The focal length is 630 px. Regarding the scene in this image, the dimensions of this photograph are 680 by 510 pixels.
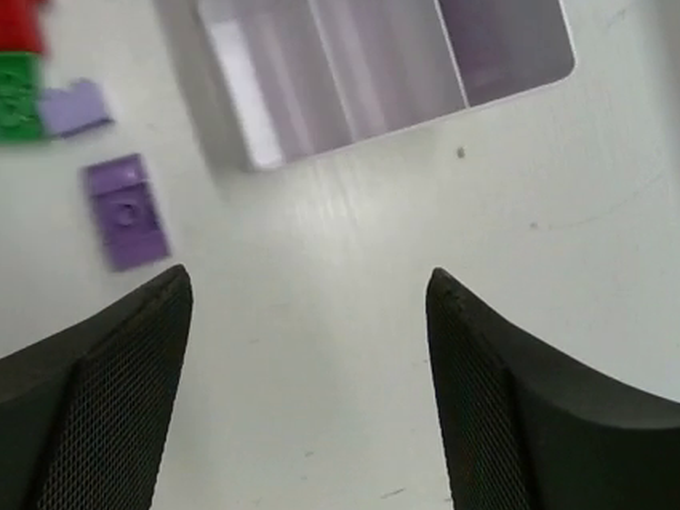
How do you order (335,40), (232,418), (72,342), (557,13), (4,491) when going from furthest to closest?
(232,418) > (335,40) > (557,13) > (72,342) > (4,491)

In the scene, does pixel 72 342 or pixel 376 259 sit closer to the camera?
pixel 72 342

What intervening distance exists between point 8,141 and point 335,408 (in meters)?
0.248

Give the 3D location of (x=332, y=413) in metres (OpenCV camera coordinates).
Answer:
(-0.005, 0.101, 0.408)

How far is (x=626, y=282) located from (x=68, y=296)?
0.376m

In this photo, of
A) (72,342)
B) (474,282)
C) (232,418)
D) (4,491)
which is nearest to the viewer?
(4,491)

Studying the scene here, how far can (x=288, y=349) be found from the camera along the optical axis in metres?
0.396

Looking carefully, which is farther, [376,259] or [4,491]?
[376,259]

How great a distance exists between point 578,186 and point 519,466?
1.297ft

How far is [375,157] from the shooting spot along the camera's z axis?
39.8 centimetres

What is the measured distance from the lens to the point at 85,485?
89mm

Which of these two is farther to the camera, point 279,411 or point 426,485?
point 426,485

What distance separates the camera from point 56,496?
0.080 meters

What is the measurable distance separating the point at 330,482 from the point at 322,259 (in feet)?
0.472

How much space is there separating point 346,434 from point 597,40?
319 mm

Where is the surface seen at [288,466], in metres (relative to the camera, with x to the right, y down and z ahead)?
(-0.032, 0.133, 0.404)

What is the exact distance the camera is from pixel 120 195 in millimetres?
343

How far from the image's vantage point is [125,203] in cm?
34.2

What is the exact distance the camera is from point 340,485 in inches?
16.29

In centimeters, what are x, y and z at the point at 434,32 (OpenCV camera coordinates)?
(4.4, -10.5, 28.9)

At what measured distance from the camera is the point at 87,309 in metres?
0.363

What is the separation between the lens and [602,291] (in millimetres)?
451

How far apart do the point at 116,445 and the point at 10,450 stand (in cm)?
3.4
